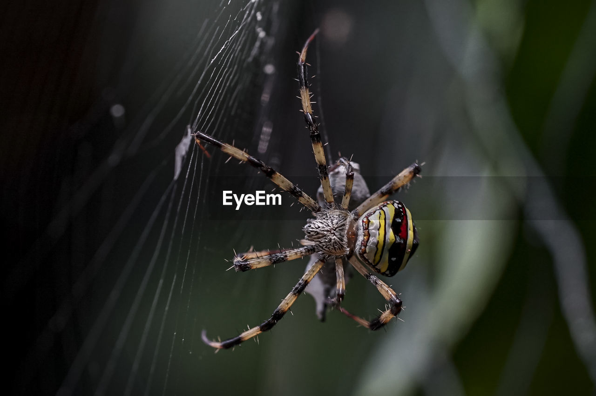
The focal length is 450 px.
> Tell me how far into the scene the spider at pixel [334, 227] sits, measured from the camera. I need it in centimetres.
6.6 centimetres.
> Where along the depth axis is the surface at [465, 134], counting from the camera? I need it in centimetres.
8.7 centimetres.
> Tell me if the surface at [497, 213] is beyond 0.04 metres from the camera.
Yep.
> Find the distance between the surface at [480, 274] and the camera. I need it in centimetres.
7.1 centimetres.
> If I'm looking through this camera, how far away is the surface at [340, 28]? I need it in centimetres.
9.8 centimetres.
